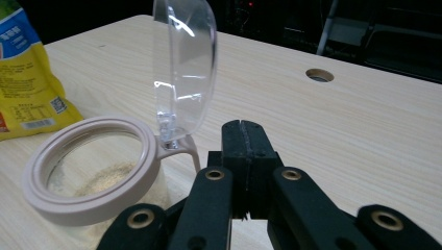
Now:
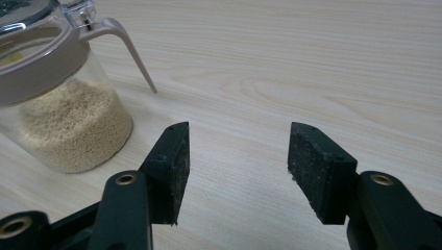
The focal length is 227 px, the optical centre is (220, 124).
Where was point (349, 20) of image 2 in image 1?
[387, 128]
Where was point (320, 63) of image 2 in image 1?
[360, 176]
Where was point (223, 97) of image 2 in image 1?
hidden
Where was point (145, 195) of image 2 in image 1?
on the gripper
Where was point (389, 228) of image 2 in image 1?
on the gripper
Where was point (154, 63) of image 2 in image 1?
[197, 139]
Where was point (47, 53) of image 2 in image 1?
[133, 183]
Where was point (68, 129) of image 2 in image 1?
hidden
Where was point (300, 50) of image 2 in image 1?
[340, 156]
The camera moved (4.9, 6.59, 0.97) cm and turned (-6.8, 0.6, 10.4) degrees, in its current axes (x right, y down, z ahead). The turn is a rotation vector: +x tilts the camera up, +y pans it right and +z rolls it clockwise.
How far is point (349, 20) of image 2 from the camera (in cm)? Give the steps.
Match in image 1: (387, 128)
Lens distortion: small
With the camera's turn undone = (387, 128) rotated by (6.8, -0.6, -10.4) degrees = (381, 71)
Disparity in y = 71 − 20 = 51 px
Pixels from centre = 71 − 124 = -53 px
Depth = (focal length × move down − pixels from centre × move ahead) ÷ disparity = (227 × 6.59 − (-53) × 0.97) ÷ 51 = (1495.93 − (-51.41)) ÷ 51 = 1547.34 ÷ 51 = 30.3 cm
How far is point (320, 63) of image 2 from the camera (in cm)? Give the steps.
Match in image 1: (360, 176)
Lens distortion: small
With the camera's turn undone = (360, 176) rotated by (6.8, -0.6, -10.4) degrees = (359, 123)
Disparity in y = 123 − 63 = 60 px
Pixels from centre = 123 − 124 = -1 px
Depth = (focal length × move down − pixels from centre × move ahead) ÷ disparity = (227 × 6.59 − (-1) × 0.97) ÷ 60 = (1495.93 − (-0.97)) ÷ 60 = 1496.9 ÷ 60 = 24.9 cm
